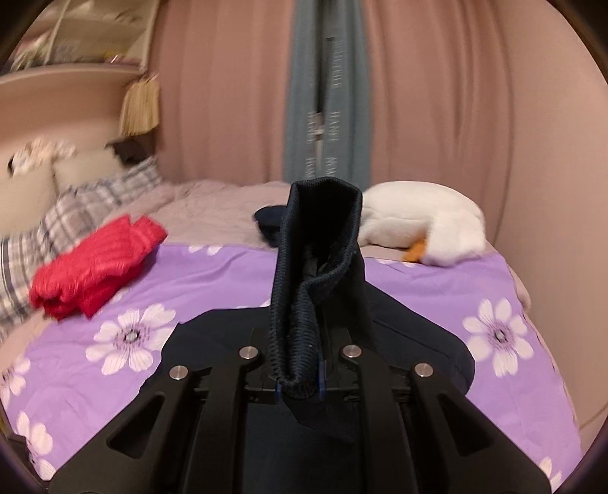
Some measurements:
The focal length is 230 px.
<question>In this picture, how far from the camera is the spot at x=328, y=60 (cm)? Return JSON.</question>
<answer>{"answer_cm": 97.3}</answer>
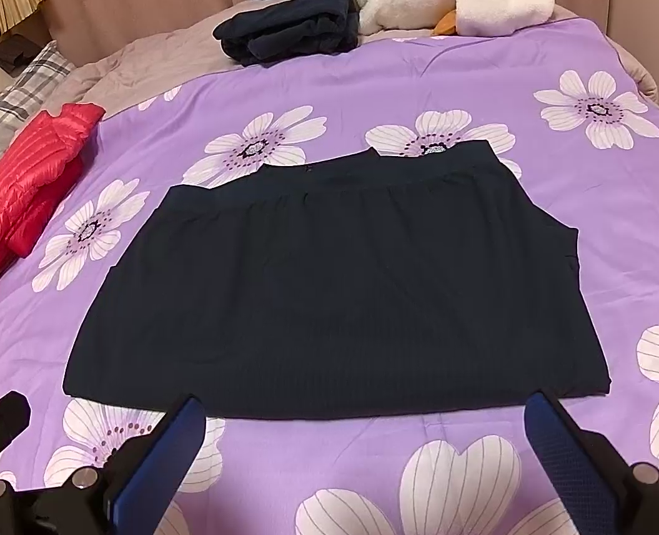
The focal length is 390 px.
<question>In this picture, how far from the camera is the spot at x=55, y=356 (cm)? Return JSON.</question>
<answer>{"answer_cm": 41.9}</answer>
